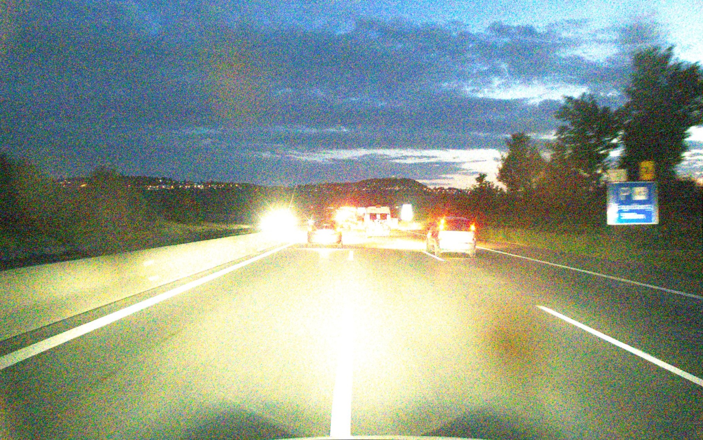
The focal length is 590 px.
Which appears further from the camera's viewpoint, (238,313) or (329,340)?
(238,313)

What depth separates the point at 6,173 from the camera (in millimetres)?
49139

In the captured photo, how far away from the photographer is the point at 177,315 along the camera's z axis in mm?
9165

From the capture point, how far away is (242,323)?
8.50 m

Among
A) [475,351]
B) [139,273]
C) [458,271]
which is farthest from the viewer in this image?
[458,271]

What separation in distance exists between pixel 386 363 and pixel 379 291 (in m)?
6.22

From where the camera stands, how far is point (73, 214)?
200ft

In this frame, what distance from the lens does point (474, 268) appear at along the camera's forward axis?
18497 millimetres

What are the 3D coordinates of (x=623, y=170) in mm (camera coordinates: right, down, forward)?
(13075, -2165, 29063)

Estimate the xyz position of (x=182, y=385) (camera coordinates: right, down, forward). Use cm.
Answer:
(-159, 146, 538)

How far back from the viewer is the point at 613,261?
2281cm

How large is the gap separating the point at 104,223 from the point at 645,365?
6851 cm

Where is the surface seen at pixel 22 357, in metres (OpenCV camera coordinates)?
(-3.56, 1.43, 6.29)

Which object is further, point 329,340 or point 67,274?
point 67,274

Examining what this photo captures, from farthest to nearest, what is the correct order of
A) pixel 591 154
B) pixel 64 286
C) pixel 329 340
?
pixel 591 154 → pixel 64 286 → pixel 329 340

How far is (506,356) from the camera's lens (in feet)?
21.9

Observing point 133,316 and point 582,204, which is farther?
point 582,204

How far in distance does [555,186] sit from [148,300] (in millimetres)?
40608

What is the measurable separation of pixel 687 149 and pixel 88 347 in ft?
118

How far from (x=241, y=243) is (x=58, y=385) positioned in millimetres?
17928

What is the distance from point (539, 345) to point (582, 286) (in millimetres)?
7291

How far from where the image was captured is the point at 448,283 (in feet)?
45.7

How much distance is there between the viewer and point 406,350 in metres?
6.92
